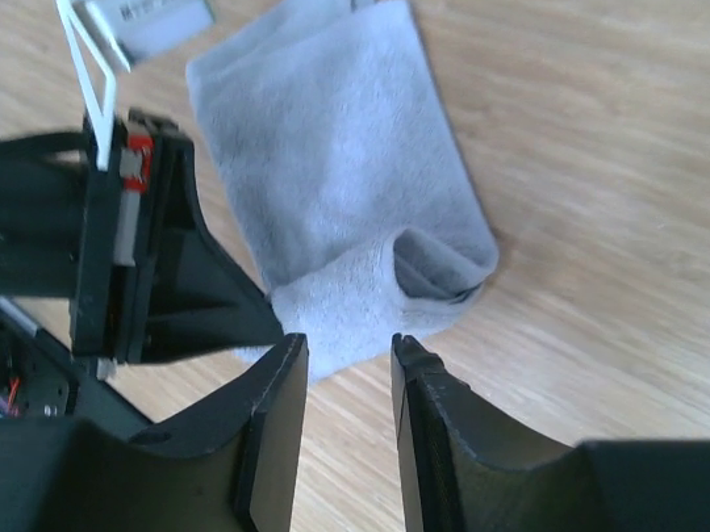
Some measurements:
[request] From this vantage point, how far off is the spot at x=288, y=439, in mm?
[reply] 108
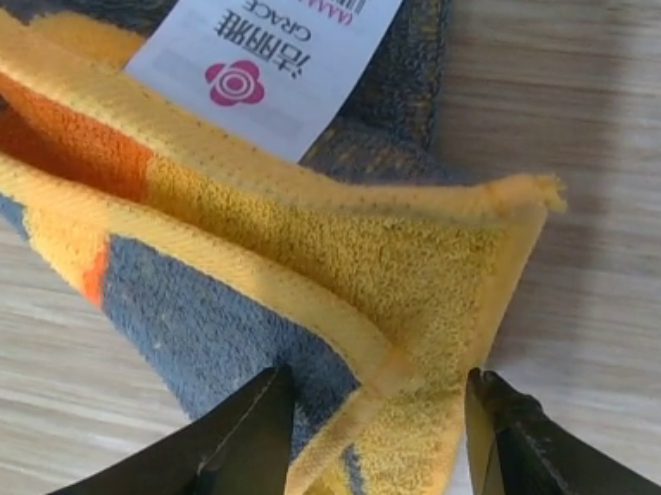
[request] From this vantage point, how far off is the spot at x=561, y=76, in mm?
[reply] 117
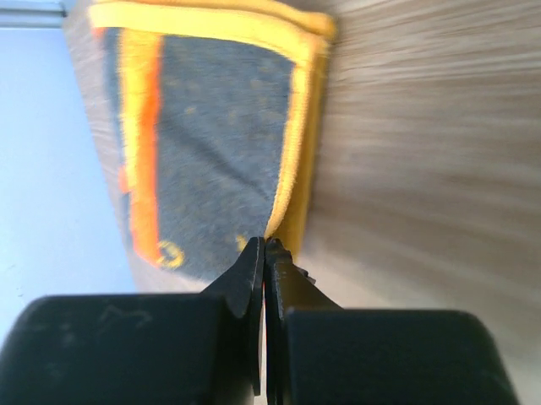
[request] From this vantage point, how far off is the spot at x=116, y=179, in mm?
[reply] 472
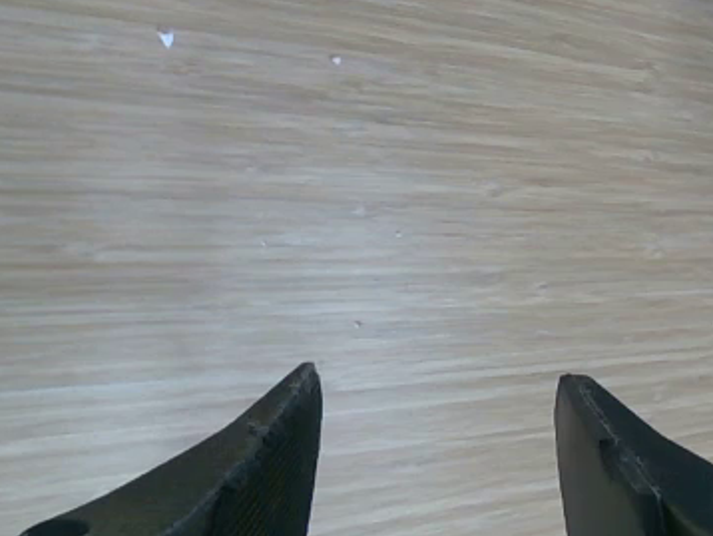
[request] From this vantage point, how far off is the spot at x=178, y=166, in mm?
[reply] 303
